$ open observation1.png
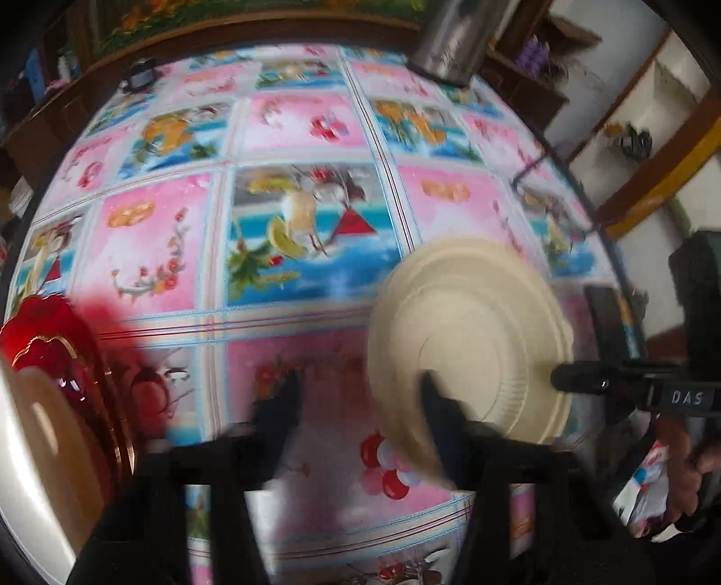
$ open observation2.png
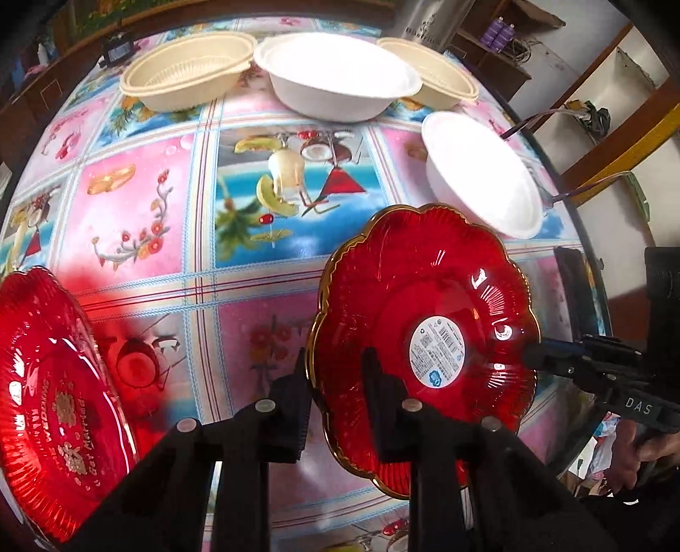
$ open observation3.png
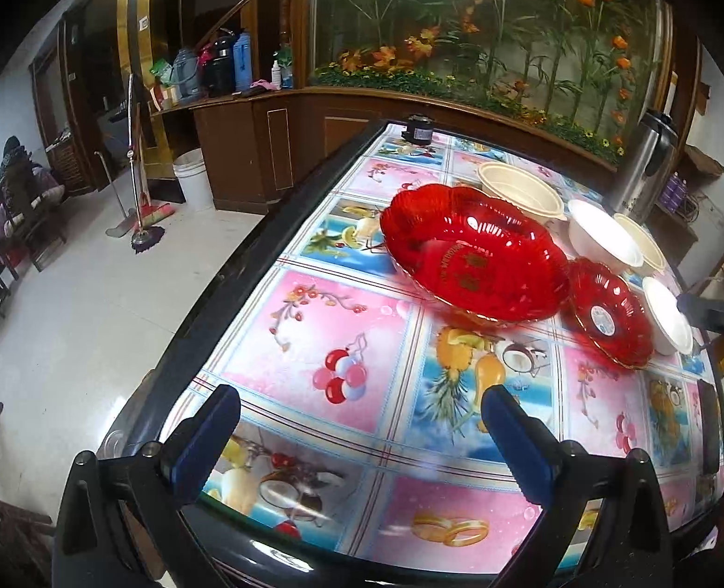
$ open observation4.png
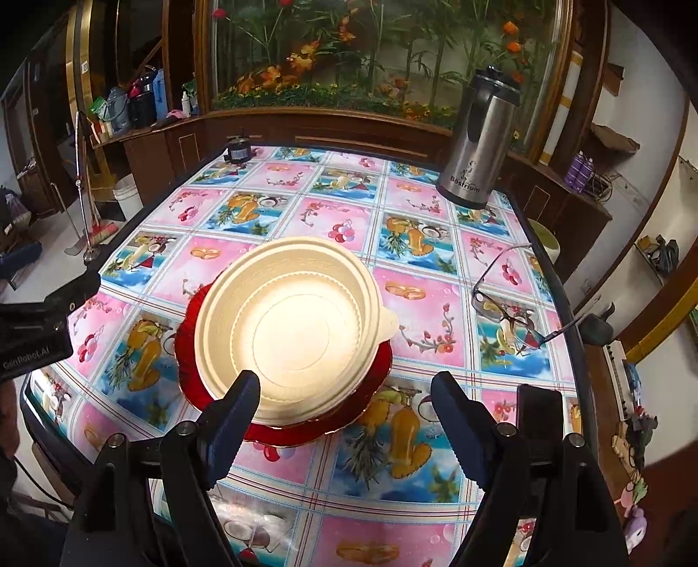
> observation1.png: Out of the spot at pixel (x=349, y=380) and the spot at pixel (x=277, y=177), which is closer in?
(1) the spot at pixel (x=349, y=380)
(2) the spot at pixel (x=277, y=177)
(1) the spot at pixel (x=349, y=380)
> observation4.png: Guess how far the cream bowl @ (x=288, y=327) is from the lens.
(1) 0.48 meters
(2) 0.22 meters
(2) 0.22 meters
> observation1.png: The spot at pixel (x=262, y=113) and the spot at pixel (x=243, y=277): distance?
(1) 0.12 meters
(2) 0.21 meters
(2) 0.21 meters
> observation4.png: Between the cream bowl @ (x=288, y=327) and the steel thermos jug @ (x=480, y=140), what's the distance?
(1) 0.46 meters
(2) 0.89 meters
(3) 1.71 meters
(1) 0.46 meters
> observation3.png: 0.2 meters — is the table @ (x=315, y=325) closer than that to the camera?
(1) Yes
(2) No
(2) No
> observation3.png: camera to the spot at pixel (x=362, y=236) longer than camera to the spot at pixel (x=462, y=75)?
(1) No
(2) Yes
(1) No
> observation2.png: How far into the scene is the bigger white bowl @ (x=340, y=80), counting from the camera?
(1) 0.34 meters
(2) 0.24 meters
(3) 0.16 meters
(2) 0.24 meters
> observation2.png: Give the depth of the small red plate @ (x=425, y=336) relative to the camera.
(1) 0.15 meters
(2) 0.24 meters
(1) 0.15 meters
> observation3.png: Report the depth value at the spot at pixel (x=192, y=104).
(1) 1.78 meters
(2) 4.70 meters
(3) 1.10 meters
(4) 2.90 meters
(3) 1.10 meters
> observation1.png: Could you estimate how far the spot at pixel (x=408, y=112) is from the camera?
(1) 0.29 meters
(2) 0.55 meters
(1) 0.29 meters
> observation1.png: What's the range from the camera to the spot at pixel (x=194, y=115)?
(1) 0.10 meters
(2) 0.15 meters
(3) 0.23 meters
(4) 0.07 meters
(3) 0.23 meters
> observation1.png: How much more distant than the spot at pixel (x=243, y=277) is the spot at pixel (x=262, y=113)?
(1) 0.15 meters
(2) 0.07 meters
(2) 0.07 meters
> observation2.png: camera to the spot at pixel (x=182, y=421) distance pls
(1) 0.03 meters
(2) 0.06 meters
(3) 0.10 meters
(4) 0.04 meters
(2) 0.06 meters
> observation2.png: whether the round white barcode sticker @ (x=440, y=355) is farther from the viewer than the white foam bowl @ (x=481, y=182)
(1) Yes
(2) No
(2) No
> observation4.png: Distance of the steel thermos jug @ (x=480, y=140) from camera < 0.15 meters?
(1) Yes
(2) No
(2) No
